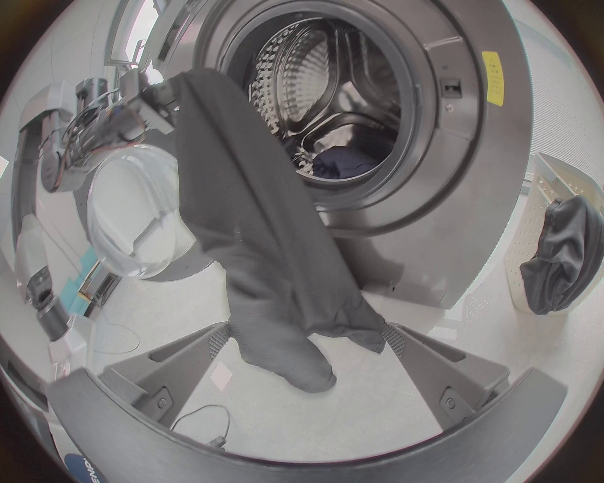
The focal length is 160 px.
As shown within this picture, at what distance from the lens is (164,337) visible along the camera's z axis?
49.2cm

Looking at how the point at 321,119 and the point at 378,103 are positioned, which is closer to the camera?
the point at 378,103

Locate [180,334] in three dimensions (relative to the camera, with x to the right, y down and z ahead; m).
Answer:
(-0.474, 0.369, 0.493)

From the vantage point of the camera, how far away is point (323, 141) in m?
0.48

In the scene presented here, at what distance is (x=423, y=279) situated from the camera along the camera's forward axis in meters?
0.27

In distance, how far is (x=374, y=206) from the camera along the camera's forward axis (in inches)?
9.17

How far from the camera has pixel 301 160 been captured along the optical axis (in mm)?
535

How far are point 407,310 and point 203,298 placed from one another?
0.73 metres

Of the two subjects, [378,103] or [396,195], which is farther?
[378,103]

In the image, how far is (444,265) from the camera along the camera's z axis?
0.21 metres

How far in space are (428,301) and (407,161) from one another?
12.80 inches

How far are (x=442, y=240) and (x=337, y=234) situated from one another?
0.602 feet

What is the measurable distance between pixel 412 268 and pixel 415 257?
33mm

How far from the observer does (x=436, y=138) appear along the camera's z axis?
125mm

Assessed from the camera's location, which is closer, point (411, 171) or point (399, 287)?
point (411, 171)

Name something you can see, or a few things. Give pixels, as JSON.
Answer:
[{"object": "thin cable", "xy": [196, 408]}]

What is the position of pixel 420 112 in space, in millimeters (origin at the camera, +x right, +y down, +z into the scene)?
(118, -129, 113)

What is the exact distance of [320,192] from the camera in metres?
0.32
